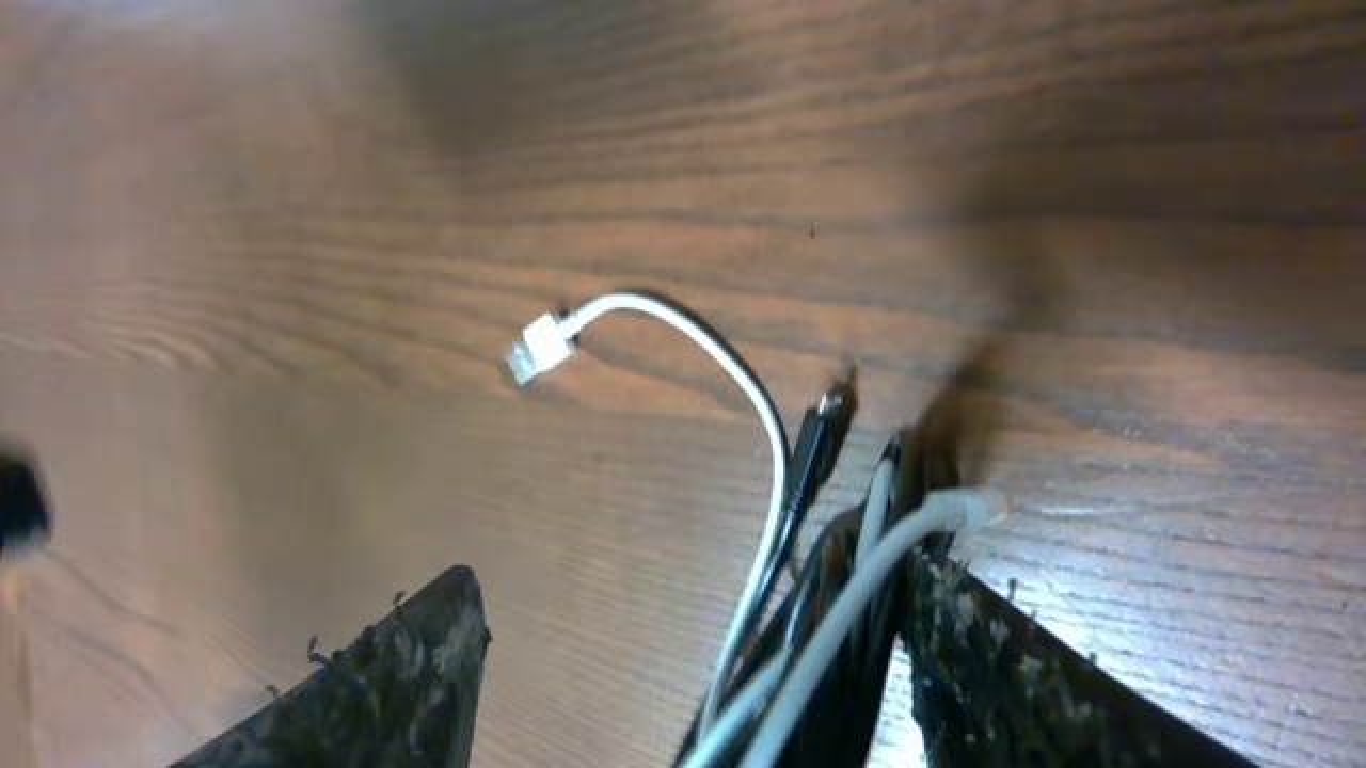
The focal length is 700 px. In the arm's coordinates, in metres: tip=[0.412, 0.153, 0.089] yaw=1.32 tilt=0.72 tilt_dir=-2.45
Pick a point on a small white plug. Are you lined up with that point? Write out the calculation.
Small white plug: at (543, 350)
Spot straight below the gripper: (900, 511)
Error right in the image ≈ -0.124 m
Error up in the image ≈ 0.041 m
Image right, in the arm's axes = (cos(yaw), sin(yaw)) = (cos(1.32), sin(1.32)) = (0.248, 0.969)
Image up, in the arm's axes = (-sin(yaw), cos(yaw)) = (-0.969, 0.248)
Move = error right * image right + error up * image up = -0.124 * (0.248, 0.969) + 0.041 * (-0.969, 0.248) = (-0.070, -0.110) m
Goal = tip + move = (0.412, 0.153) + (-0.070, -0.110) = (0.342, 0.043) m
Distance to move = sqrt((-0.070)^2 + (-0.110)^2) = 0.130 m
Lined up (within 0.02 m)? 0.130 >= 0.02, so no
